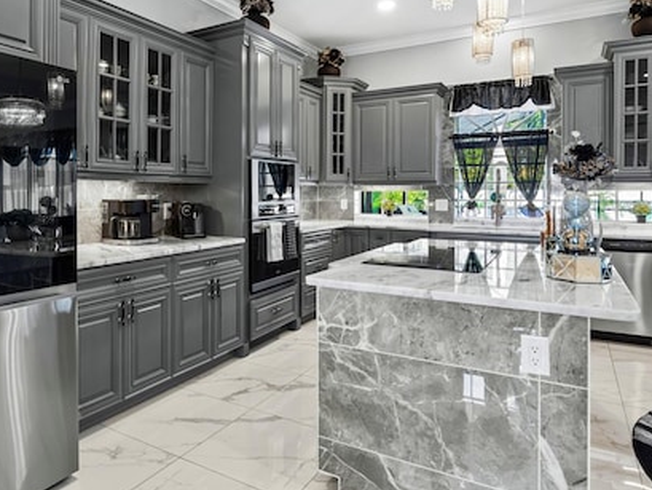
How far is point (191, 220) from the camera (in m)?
3.969
